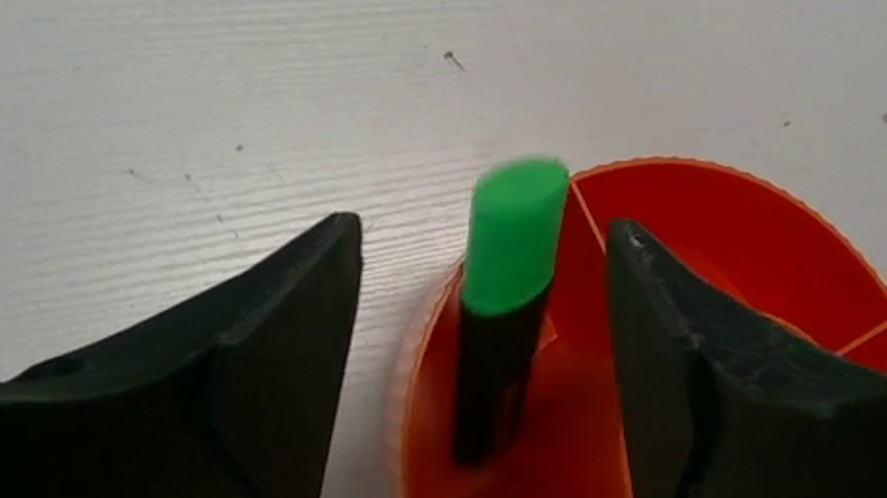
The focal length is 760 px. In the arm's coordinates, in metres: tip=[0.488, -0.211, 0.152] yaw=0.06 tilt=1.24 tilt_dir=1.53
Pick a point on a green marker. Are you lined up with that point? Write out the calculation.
Green marker: at (508, 291)
Where the gripper would land if lowered vertically: (470, 242)
Gap right in the picture ≈ 0.011 m
Gap up in the picture ≈ -0.009 m
Picture right, in the arm's axes = (cos(yaw), sin(yaw)) = (cos(0.06), sin(0.06)) = (0.998, 0.060)
Picture up, in the arm's axes = (-sin(yaw), cos(yaw)) = (-0.060, 0.998)
Move = gap right × picture right + gap up × picture up = 0.011 × (0.998, 0.060) + (-0.009) × (-0.060, 0.998) = (0.012, -0.008) m
Goal = tip + move = (0.488, -0.211) + (0.012, -0.008) = (0.500, -0.219) m
Length of the move = √(0.012² + (-0.008)²) = 0.014 m
Lined up (within 0.02 m)? 0.014 < 0.02, so yes
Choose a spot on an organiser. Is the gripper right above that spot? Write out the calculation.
Organiser: at (765, 256)
Where the gripper would land if lowered vertically: (470, 242)
Gap right in the picture ≈ 0.103 m
Gap up in the picture ≈ 0.012 m
Picture right, in the arm's axes = (cos(yaw), sin(yaw)) = (cos(0.06), sin(0.06)) = (0.998, 0.060)
Picture up, in the arm's axes = (-sin(yaw), cos(yaw)) = (-0.060, 0.998)
Move = gap right × picture right + gap up × picture up = 0.103 × (0.998, 0.060) + 0.012 × (-0.060, 0.998) = (0.102, 0.018) m
Goal = tip + move = (0.488, -0.211) + (0.102, 0.018) = (0.590, -0.193) m
Length of the move = √(0.102² + 0.018²) = 0.104 m
Lined up (within 0.02 m)? 0.104 ≥ 0.02, so no
